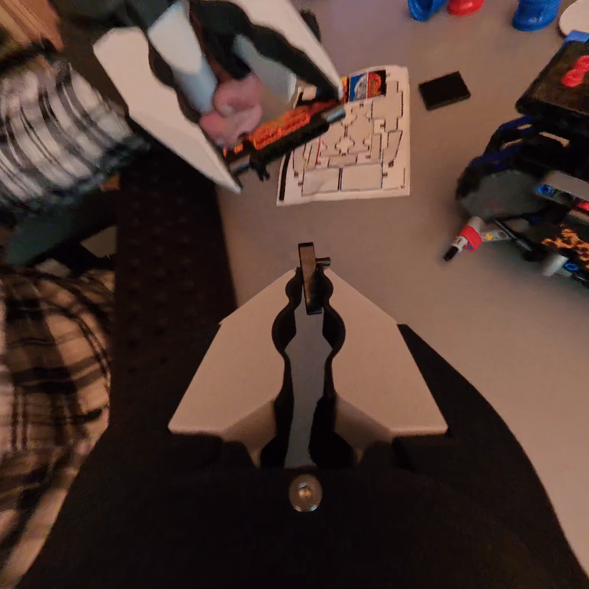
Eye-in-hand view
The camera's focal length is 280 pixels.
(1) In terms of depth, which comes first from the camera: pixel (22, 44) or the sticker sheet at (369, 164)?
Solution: The sticker sheet at (369, 164).
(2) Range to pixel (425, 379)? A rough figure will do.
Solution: 7 centimetres.
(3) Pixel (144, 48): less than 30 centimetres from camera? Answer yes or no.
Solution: Yes.
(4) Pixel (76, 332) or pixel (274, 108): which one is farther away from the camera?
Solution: Pixel (274, 108).
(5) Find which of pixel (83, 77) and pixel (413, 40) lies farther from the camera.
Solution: Pixel (413, 40).
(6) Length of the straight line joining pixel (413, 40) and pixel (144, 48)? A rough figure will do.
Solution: 25 centimetres.
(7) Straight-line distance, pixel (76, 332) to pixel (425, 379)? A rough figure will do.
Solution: 28 centimetres.
